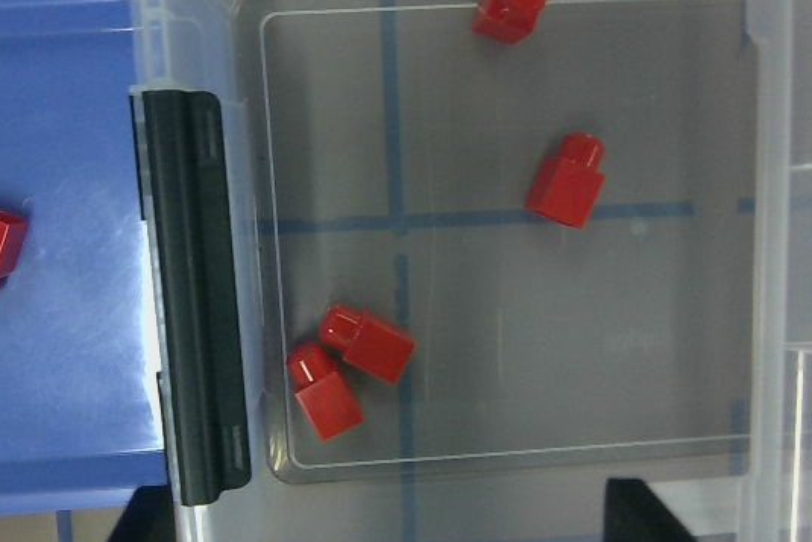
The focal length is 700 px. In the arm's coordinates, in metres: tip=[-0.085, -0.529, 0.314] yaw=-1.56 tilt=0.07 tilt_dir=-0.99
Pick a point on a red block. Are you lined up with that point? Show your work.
Red block: pixel (375, 346)
Spot straight below the gripper: (325, 297)
Error right in the picture ~ 0.029 m
Error up in the picture ~ -0.027 m
Picture right, in the arm's axes = (cos(yaw), sin(yaw)) = (cos(-1.56), sin(-1.56)) = (0.011, -1.000)
Picture up, in the arm's axes = (-sin(yaw), cos(yaw)) = (1.000, 0.011)
Move = error right * picture right + error up * picture up = 0.029 * (0.011, -1.000) + (-0.027) * (1.000, 0.011) = (-0.027, -0.029) m
Goal = tip + move = (-0.085, -0.529) + (-0.027, -0.029) = (-0.112, -0.558) m
Distance to move = sqrt((-0.027)**2 + (-0.029)**2) = 0.040 m
Lined up (within 0.02 m)? 0.040 >= 0.02, so no
